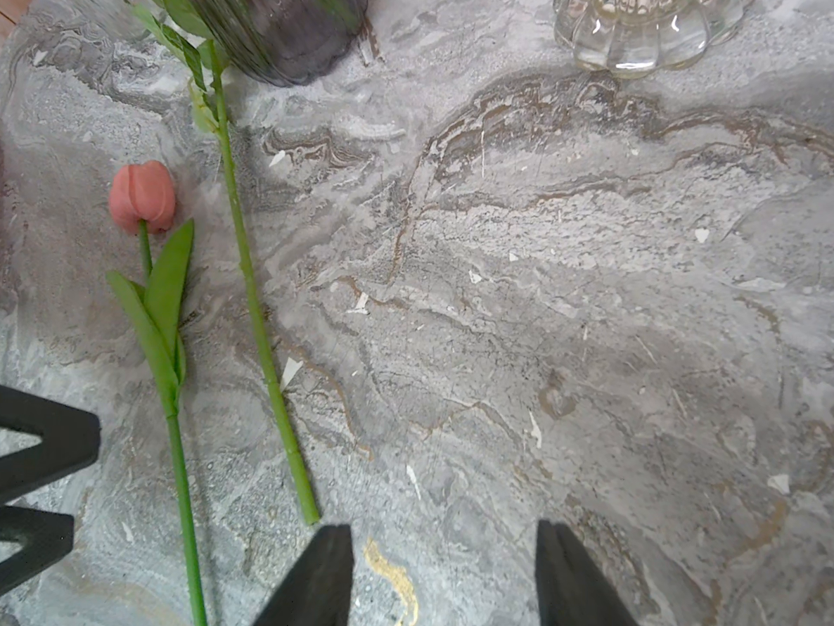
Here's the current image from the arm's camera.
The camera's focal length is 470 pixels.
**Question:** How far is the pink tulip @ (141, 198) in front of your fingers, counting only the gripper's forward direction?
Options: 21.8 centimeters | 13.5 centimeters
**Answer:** 21.8 centimeters

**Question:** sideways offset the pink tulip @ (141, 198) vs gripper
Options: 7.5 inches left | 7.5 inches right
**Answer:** 7.5 inches left

